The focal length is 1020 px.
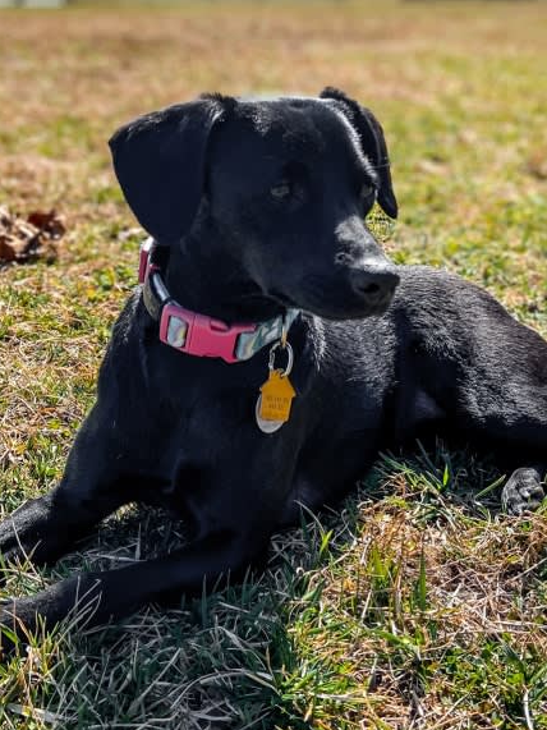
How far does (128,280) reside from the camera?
412cm

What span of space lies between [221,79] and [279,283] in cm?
818

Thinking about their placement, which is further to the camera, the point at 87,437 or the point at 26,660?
the point at 87,437

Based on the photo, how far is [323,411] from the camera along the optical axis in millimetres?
2867

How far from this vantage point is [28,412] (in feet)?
10.6

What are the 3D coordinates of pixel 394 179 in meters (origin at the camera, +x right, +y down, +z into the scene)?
(0.73, -1.12, 6.08)

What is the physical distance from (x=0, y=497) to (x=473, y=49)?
13.7 m

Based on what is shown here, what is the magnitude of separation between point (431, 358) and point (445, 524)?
575 millimetres

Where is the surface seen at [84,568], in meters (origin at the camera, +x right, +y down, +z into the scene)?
(-0.48, 0.51, 2.63)

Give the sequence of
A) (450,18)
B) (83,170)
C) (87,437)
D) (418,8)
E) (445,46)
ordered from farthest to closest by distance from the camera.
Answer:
(418,8)
(450,18)
(445,46)
(83,170)
(87,437)

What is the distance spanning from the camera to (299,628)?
2389mm

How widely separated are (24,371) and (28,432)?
356mm

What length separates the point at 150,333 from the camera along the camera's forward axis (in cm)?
259

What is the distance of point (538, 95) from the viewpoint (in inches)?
390

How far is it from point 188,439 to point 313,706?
2.18ft

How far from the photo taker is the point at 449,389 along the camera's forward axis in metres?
3.15

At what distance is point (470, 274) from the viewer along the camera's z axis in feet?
14.7

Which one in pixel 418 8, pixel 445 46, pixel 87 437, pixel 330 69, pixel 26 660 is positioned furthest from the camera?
pixel 418 8

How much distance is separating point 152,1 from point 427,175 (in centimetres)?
2144

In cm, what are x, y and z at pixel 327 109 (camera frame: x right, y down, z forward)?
(13, -63, 247)

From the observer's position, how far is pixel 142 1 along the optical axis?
2527 cm

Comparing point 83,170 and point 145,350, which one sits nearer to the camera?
point 145,350

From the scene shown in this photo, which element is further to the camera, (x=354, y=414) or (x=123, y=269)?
(x=123, y=269)
